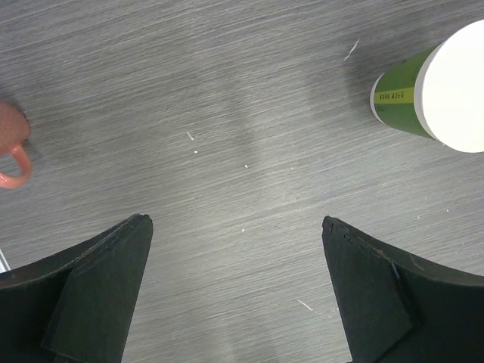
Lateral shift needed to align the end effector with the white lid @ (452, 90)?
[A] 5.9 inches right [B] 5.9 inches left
[A] 5.9 inches right
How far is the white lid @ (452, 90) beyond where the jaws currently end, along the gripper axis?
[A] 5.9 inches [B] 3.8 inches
[B] 3.8 inches
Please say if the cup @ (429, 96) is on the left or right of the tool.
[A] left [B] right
[B] right
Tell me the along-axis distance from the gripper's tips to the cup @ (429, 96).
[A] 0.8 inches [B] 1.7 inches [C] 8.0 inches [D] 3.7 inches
[D] 3.7 inches
